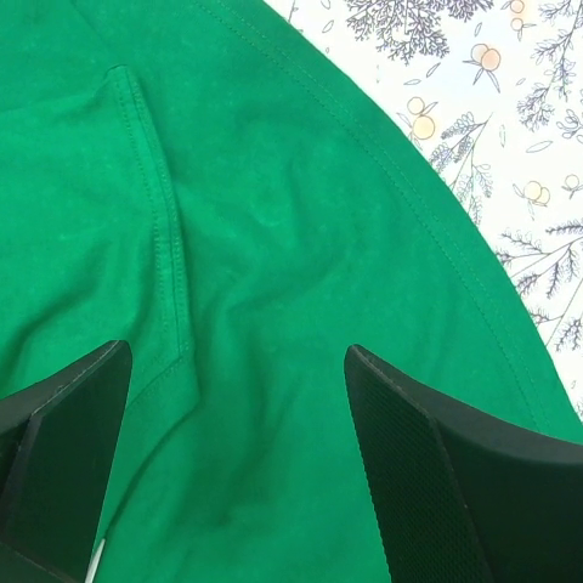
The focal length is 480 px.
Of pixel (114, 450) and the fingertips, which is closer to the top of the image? the fingertips
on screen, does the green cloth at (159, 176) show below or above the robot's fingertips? above
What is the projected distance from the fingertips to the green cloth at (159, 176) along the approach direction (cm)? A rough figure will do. 8
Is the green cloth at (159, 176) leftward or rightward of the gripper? left
